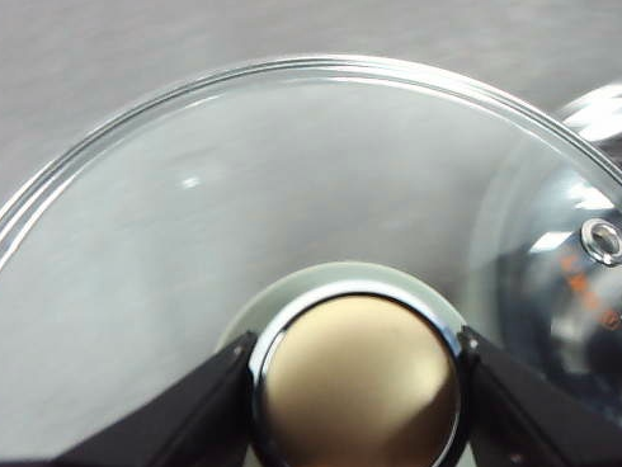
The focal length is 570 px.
How far does the camera sit from the surface at (215,149) (meters)? Round it. Return JSON. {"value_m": 0.47}
What's the camera depth reading for the surface at (197,342) (meters)? Round it. Return JSON. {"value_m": 0.40}
From the camera's point of view, is the surface at (130,84) more than 1m away? Return JSON. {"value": false}
Which object lies further away from the lens, the surface at (397,458) or the surface at (100,347)? Return JSON. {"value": "surface at (100,347)"}
how far away is the surface at (48,75) from the camera in this shot
Give it in meters. Round it. Return JSON. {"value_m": 0.53}
If I'm looking through this camera, how far away is the surface at (36,330) (meters)? Round it. Return JSON. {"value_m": 0.43}
